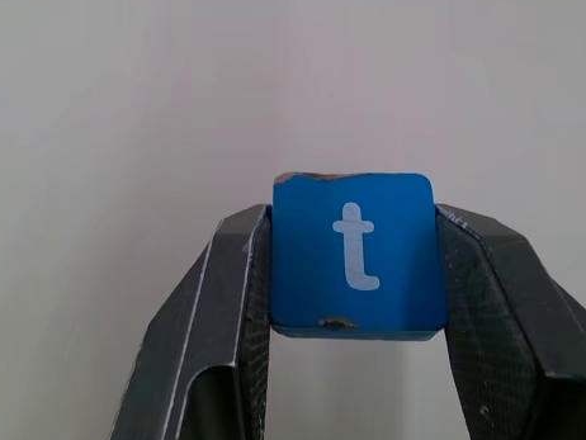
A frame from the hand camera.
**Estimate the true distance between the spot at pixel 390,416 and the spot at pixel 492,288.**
4.0 centimetres.

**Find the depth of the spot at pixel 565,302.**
6.6 centimetres.

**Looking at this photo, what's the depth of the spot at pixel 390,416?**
9.8 centimetres.

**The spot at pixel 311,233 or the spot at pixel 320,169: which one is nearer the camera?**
The spot at pixel 311,233.

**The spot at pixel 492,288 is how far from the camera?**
7.0 centimetres.

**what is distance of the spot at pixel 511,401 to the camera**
6.6 centimetres.

